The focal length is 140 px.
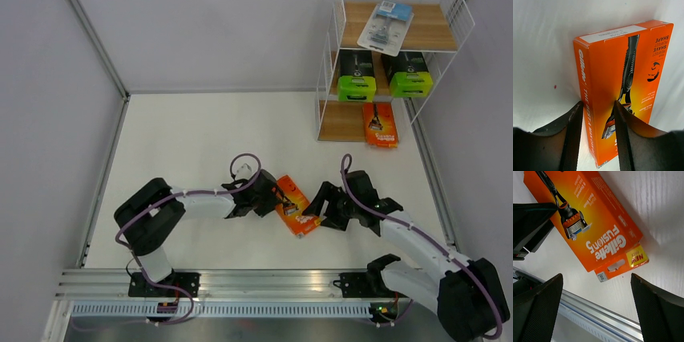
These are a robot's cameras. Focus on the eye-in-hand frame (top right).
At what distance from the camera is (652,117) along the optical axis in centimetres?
29.2

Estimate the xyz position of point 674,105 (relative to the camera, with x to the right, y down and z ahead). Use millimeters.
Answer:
(182, 48, 333)

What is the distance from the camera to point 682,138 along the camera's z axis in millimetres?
32

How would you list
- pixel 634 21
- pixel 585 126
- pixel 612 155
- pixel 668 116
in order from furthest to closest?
pixel 668 116
pixel 612 155
pixel 585 126
pixel 634 21

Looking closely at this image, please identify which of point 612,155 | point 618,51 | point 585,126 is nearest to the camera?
point 618,51

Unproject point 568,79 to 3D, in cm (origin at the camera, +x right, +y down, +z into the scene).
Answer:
(-2.8, -0.5, 12.9)

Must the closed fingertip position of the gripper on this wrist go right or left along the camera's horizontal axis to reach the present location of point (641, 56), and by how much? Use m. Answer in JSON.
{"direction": "right", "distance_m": 0.042}

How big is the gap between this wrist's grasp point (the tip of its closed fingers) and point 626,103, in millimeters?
35

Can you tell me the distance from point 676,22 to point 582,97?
155 mm

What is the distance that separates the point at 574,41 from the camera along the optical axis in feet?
0.365

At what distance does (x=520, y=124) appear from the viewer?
0.405 feet

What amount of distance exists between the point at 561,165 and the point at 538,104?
0.067m

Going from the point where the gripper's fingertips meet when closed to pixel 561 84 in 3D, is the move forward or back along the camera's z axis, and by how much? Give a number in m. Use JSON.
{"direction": "back", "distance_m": 0.023}

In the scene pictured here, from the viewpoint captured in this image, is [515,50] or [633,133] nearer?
[633,133]

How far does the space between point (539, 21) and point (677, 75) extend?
0.252 meters

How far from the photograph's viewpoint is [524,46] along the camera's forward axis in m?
0.095

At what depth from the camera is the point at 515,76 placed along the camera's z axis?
0.102 m

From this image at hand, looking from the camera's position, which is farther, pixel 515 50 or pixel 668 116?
pixel 668 116

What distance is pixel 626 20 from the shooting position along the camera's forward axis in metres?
0.134

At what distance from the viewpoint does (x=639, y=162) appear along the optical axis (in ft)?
0.201

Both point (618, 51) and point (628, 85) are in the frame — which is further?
point (628, 85)

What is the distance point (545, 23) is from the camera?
0.315 feet

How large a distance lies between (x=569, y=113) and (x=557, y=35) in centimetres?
5.9

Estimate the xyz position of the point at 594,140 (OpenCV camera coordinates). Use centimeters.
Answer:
(-0.5, 6.5, 16.6)

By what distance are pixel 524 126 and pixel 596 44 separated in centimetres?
9.7

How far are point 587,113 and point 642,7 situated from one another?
0.396 ft

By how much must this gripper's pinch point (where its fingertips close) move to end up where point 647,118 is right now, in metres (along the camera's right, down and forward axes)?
(0.075, 0.031, 0.062)
